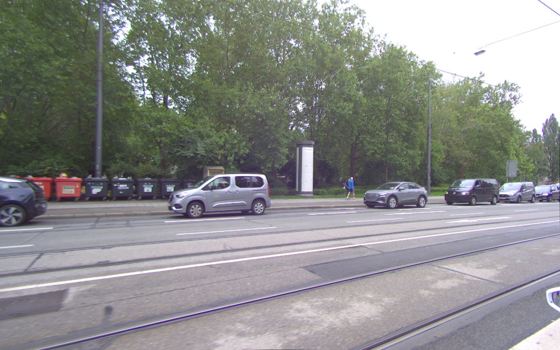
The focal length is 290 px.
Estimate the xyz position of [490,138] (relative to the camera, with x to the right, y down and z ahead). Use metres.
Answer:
(35.61, -6.34, 49.04)

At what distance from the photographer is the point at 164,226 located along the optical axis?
858 centimetres

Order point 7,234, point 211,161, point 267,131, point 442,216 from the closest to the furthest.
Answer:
point 7,234
point 442,216
point 267,131
point 211,161

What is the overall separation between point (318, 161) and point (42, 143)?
25534 millimetres

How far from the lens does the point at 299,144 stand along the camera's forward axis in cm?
2318

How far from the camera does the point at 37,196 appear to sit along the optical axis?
372 inches

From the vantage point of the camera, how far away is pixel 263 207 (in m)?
13.0

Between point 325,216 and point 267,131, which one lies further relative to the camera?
point 267,131

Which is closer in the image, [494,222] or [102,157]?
[494,222]

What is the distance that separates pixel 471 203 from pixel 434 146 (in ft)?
47.6

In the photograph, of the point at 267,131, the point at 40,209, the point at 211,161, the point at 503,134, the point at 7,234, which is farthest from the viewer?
the point at 503,134

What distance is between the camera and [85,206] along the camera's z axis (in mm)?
13186

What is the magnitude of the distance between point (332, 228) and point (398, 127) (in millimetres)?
23804

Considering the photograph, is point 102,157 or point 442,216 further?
point 102,157

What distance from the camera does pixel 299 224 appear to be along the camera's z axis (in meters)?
9.36

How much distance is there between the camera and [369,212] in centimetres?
1318

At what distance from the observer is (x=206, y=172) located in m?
19.2

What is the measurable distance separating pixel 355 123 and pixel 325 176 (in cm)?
842

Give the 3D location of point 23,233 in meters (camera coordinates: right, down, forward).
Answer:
(-6.48, 1.37, 7.20)

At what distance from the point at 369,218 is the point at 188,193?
7112 millimetres

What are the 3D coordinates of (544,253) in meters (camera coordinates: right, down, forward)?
(5.43, 1.52, 5.94)

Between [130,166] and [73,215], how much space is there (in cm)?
763

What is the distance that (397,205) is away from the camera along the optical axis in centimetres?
1799
